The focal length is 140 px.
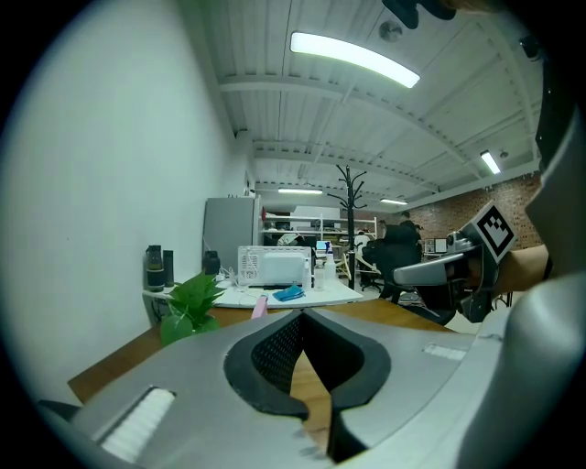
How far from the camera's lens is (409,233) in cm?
106.7

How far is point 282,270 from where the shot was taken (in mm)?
789

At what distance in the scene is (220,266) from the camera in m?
0.924

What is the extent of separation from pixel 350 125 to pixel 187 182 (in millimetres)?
2207

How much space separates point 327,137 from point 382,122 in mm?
890

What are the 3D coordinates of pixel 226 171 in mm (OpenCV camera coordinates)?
(-903, -850, 1639)

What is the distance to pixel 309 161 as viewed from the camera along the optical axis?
2.426 metres

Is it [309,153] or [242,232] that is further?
[309,153]

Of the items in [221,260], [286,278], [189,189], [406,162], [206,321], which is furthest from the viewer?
[406,162]

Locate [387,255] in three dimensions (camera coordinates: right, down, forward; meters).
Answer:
(0.785, 0.166, 1.031)

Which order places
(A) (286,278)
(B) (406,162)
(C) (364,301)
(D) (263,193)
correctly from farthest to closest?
(D) (263,193)
(B) (406,162)
(A) (286,278)
(C) (364,301)

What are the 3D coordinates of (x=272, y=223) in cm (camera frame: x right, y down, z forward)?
(-58.9, -33.1, 364.8)

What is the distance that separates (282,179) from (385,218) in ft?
11.364

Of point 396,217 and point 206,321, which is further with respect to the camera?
point 396,217

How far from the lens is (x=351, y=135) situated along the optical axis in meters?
1.853

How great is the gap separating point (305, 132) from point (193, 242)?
2.157 m

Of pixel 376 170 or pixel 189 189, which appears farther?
pixel 376 170

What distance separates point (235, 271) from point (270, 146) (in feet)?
7.232

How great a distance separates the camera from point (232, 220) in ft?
3.994

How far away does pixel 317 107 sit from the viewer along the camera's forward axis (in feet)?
4.635

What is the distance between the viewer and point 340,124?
65.36 inches

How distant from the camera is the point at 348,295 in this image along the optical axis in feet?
2.167

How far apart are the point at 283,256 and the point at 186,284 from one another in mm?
590
